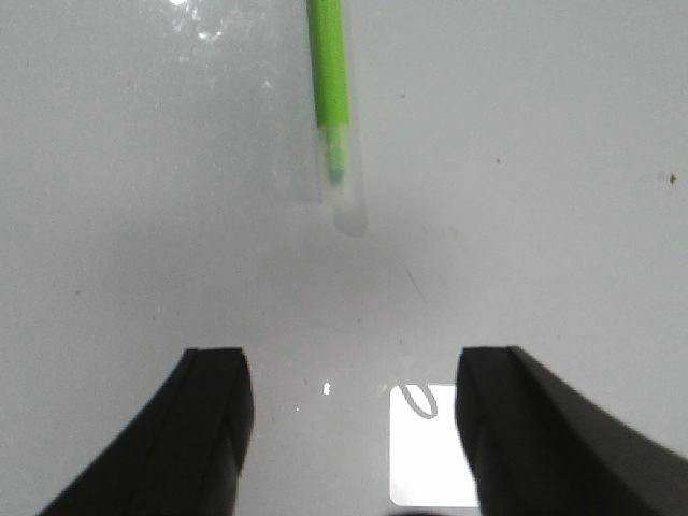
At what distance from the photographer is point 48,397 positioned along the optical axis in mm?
249

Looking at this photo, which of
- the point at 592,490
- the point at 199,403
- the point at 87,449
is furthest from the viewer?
the point at 87,449

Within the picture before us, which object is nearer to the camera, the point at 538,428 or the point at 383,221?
the point at 538,428

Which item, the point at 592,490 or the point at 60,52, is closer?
the point at 592,490

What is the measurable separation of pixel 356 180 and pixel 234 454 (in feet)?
0.57

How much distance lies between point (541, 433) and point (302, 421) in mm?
175

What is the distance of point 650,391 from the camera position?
24.6cm

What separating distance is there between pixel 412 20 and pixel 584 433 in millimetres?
227

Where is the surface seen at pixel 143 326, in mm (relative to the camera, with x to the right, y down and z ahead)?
(-93, 38, 251)

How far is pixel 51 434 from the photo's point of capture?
248 mm

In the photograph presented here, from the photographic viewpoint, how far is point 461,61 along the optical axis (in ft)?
0.84

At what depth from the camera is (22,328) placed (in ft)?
0.83

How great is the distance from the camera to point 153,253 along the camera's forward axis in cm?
25.3

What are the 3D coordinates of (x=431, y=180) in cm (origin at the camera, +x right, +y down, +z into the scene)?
(4.4, -3.1, 25.4)

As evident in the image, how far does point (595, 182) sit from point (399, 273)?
0.10 metres

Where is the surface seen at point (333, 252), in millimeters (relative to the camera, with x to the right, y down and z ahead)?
(-3, 3, 252)

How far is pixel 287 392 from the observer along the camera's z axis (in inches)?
9.75

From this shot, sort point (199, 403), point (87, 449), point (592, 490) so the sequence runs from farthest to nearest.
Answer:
point (87, 449) → point (199, 403) → point (592, 490)

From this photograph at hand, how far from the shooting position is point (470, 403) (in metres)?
0.10

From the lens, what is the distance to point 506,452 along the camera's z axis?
0.08m

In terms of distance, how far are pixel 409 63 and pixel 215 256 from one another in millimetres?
132

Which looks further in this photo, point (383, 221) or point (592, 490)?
point (383, 221)

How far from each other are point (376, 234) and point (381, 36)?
9.7 cm
